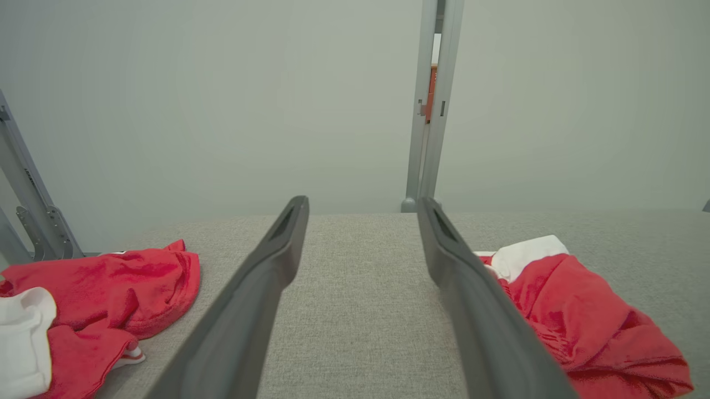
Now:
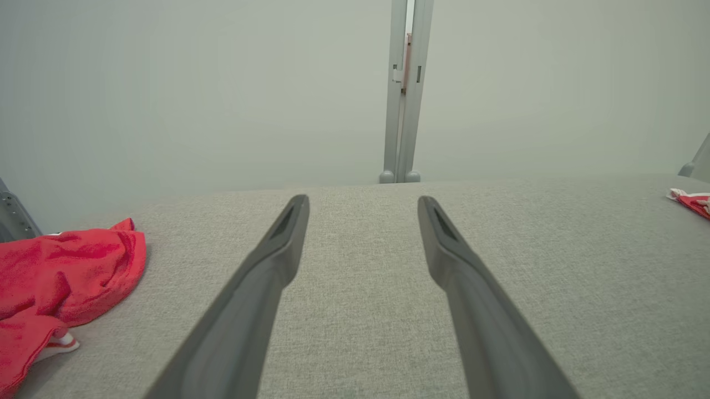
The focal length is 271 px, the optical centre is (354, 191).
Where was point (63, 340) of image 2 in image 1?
[133, 353]
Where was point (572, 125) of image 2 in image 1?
[593, 157]
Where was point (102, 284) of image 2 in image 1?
[166, 301]
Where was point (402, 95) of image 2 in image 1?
[427, 124]
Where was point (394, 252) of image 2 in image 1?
[427, 282]
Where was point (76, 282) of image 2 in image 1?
[144, 299]
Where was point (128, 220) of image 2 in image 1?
[181, 241]
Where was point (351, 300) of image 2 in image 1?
[391, 326]
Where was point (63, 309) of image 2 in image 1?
[131, 323]
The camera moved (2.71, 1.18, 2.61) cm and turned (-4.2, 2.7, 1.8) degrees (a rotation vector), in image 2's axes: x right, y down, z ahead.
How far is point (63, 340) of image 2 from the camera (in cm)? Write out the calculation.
Match in image 1: (133, 353)
Lens distortion: too large to triangulate
Estimated depth ≈ 17.8 cm
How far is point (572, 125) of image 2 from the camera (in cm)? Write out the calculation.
Match in image 1: (593, 157)
Lens distortion: small
With the camera's turn undone = (593, 157) rotated by (4.2, -2.7, -1.8) degrees = (573, 131)
Parallax in y = 131 - 125 = 6 px, too small to triangulate
Estimated depth ≈ 67.9 cm
